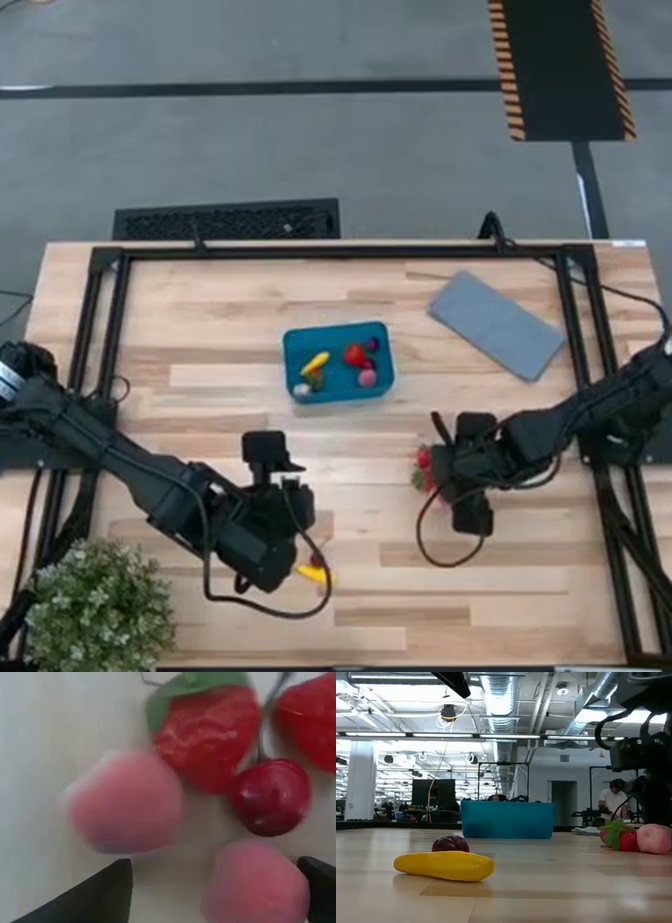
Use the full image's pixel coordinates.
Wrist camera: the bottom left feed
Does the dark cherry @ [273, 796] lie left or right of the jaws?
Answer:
right
